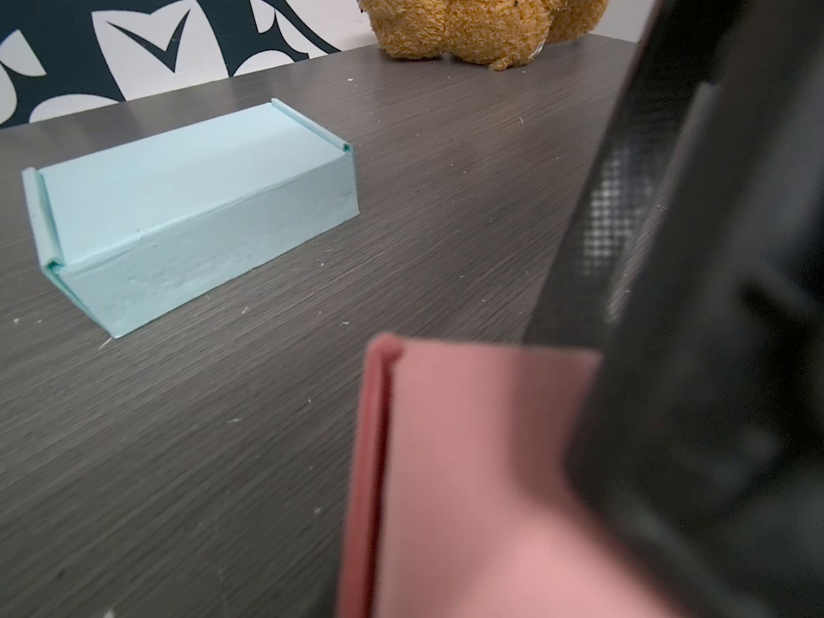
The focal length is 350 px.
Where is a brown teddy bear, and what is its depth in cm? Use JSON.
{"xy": [493, 33], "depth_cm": 38.5}
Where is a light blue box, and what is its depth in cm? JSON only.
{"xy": [160, 215], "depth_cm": 16.3}
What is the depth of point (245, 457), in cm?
13.1
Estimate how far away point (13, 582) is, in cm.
10.8
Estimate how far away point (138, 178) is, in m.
0.185
